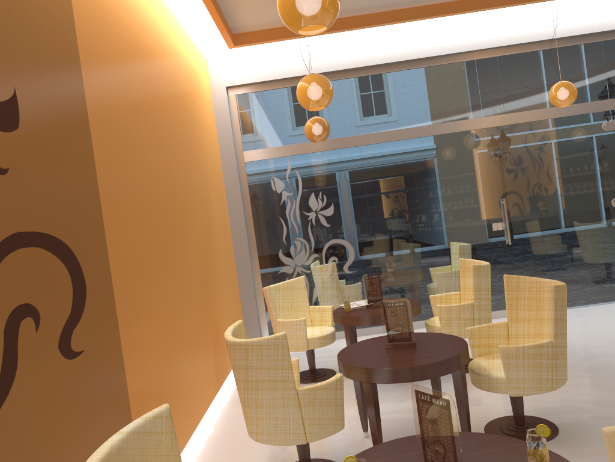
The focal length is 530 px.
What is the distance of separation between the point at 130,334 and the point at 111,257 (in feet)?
1.58

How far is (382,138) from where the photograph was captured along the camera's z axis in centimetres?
701

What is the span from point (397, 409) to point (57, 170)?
124 inches

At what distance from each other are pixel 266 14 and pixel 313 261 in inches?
122

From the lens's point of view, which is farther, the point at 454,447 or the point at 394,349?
the point at 394,349

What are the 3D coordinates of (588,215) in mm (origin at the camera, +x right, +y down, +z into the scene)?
(3669, -200, 6960)

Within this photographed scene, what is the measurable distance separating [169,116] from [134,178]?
130 centimetres

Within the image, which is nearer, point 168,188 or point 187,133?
point 168,188

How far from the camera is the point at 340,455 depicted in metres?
3.64

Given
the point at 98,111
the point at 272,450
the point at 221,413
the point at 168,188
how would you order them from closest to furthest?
the point at 98,111, the point at 272,450, the point at 168,188, the point at 221,413

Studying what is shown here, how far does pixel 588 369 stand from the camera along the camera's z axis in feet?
15.2

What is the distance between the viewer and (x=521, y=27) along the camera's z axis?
269 inches

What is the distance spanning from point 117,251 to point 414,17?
4.91 metres

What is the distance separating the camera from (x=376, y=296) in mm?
5312

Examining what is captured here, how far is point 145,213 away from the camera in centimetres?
374

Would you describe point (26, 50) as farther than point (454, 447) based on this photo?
Yes

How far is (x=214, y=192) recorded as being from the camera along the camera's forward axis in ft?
20.7

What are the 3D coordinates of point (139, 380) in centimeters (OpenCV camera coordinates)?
(-101, 90, 320)

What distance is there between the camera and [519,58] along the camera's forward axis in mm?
6941

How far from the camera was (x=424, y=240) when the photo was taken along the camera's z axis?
7031 mm

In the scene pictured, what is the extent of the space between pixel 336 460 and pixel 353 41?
5221 millimetres

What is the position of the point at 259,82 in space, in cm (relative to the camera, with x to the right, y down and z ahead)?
(-64, -195, 700)

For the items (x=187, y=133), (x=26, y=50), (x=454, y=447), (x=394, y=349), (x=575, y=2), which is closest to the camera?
(x=454, y=447)
